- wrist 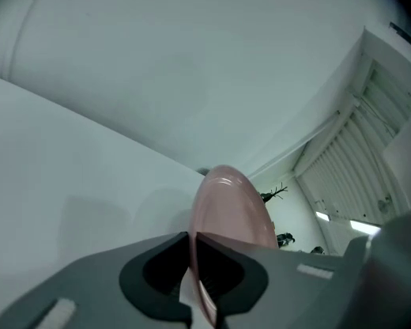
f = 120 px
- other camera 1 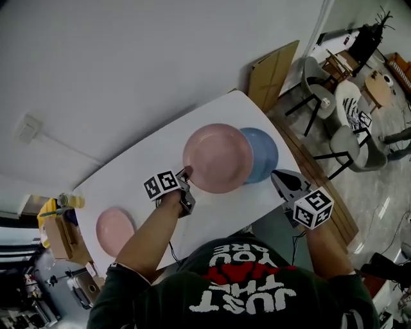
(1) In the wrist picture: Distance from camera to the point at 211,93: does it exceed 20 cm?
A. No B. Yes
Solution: B
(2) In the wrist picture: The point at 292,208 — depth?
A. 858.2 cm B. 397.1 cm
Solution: B
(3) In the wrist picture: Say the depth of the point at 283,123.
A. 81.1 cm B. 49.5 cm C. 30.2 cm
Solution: A
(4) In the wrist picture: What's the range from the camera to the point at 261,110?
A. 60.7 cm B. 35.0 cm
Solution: A
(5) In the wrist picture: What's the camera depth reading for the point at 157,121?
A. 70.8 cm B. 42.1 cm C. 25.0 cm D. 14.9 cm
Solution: B
